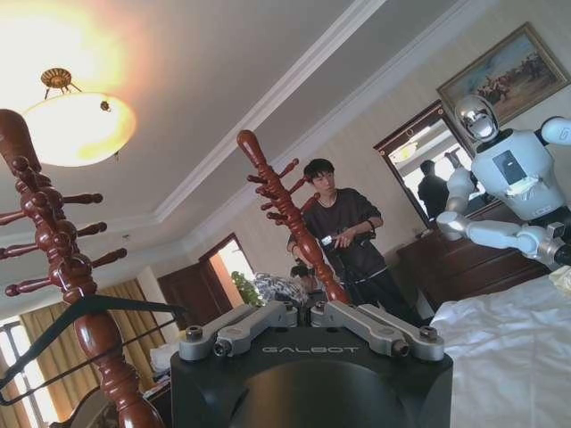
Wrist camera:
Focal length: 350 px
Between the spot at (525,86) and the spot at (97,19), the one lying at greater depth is the spot at (525,86).
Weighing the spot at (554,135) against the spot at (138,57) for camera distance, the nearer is the spot at (554,135).
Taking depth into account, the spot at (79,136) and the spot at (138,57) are 2.0 ft apart.
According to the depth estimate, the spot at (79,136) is 5.9 ft from the camera.
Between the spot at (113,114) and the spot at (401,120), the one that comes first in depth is the spot at (113,114).
